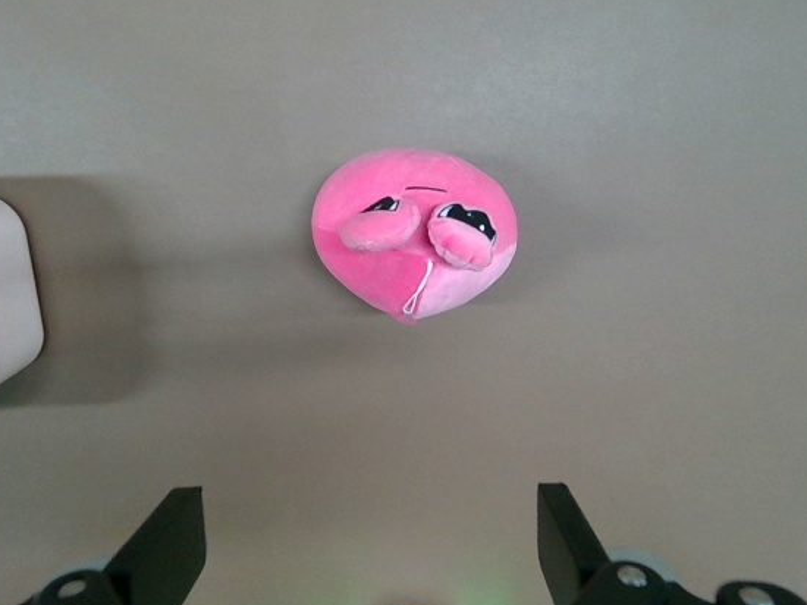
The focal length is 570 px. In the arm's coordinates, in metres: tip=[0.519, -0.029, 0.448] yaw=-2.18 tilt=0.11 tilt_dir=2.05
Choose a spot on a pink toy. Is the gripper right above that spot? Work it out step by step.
Pink toy: at (413, 223)
Going straight down, the gripper lands at: (410, 281)
Offset right in the picture: about 0.004 m
Offset up in the picture: about 0.052 m
Picture right, in the arm's axes = (cos(yaw), sin(yaw)) = (cos(-2.18), sin(-2.18)) = (-0.572, -0.820)
Picture up, in the arm's axes = (-sin(yaw), cos(yaw)) = (0.820, -0.572)
Move = offset right * picture right + offset up * picture up = 0.004 * (-0.572, -0.820) + 0.052 * (0.820, -0.572) = (0.040, -0.033) m
Target = tip + move = (0.519, -0.029) + (0.040, -0.033) = (0.559, -0.062) m
Length of the move = sqrt(0.040^2 + (-0.033)^2) = 0.052 m
Lined up (within 0.02 m)? 0.052 >= 0.02, so no
